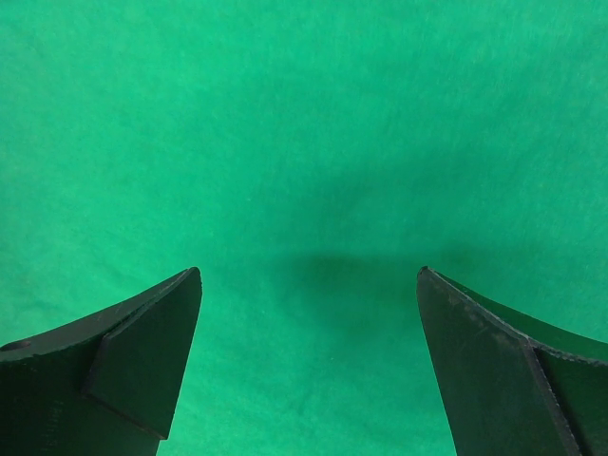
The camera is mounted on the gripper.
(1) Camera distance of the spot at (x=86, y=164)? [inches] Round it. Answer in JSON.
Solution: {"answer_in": 8}
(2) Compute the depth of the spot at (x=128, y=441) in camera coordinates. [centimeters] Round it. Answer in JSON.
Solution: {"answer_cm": 9}
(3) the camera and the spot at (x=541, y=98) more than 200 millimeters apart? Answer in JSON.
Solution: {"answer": false}
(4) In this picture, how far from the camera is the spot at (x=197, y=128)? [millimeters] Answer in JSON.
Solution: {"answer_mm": 185}
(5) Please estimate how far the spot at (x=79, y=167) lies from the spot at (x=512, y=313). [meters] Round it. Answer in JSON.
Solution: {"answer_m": 0.22}
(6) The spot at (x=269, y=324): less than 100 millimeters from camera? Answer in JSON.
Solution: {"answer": false}
